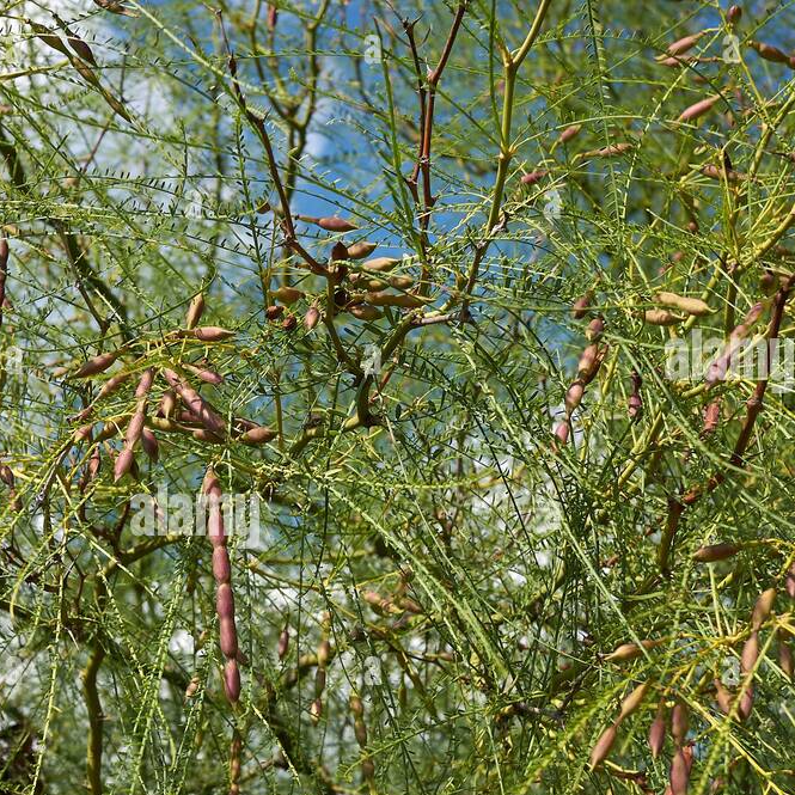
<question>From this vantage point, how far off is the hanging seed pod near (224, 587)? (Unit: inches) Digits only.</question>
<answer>35.2</answer>
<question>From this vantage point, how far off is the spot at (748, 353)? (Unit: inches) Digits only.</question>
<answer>37.1</answer>
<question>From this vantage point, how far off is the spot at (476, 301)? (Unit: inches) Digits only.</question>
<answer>38.0</answer>
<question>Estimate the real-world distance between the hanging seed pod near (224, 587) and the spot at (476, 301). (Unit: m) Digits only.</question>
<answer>0.182</answer>
